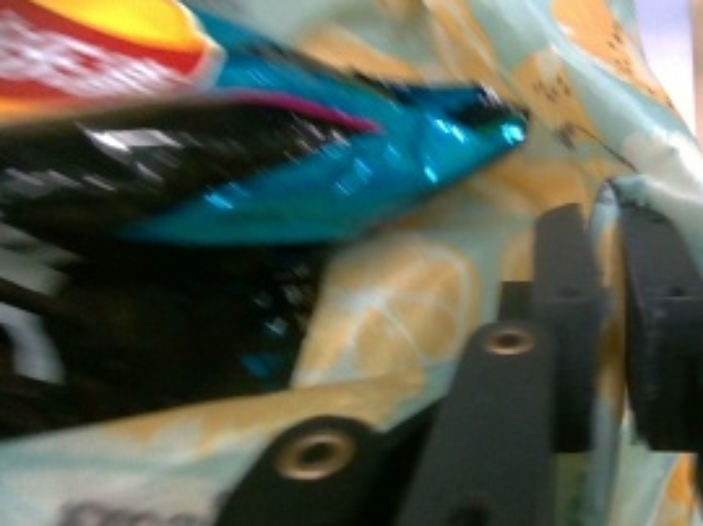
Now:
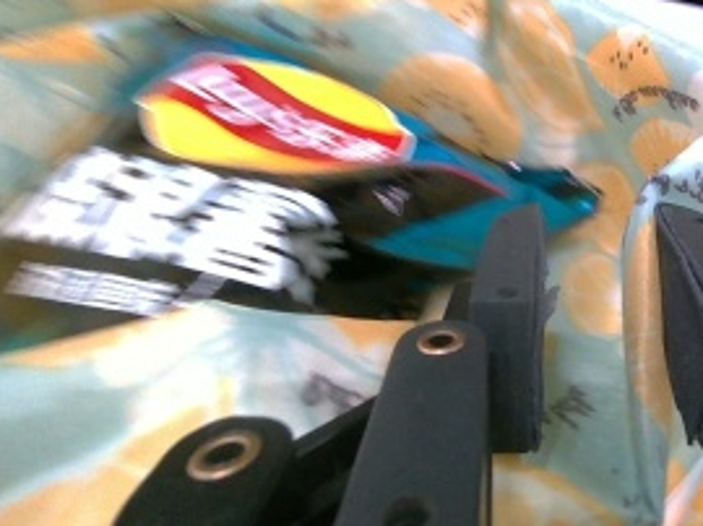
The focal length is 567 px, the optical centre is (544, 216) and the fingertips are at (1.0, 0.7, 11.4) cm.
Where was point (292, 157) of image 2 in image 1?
out of view
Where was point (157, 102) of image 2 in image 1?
out of view
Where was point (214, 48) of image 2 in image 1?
out of view
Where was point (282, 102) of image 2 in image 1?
[2, 8]
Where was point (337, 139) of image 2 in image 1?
[87, 62]
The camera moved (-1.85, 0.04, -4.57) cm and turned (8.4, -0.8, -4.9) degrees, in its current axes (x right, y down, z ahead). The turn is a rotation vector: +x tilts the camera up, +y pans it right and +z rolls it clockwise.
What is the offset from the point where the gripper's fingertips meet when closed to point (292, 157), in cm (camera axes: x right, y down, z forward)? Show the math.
In image 1: out of view, so can't triangulate
Depth ≈ 13.9 cm
Right of the camera = (x − centre x) × depth / focal length = (292 − 544) × 13.9 / 567 = -6.2 cm
Down from the camera = (y − centre y) × depth / focal length = (157 − 216) × 13.9 / 567 = -1.4 cm
From the fingertips = (right, down, depth) − fingertips = (-6.2, -1.4, 13.9) − (1.0, 0.7, 11.4) = (-7.2, -2.1, 2.5) cm
Would closing now pinch that exact spot? no
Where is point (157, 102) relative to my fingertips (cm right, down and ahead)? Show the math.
In image 1: out of view, so can't triangulate
Depth ≈ 13.0 cm
Right of the camera = (x − centre x) × depth / focal length = (157 − 544) × 13.0 / 567 = -8.9 cm
Down from the camera = (y − centre y) × depth / focal length = (102 − 216) × 13.0 / 567 = -2.6 cm
From the fingertips = (right, down, depth) − fingertips = (-8.9, -2.6, 13.0) − (1.0, 0.7, 11.4) = (-9.9, -3.3, 1.6) cm
Would closing now pinch that exact spot? no
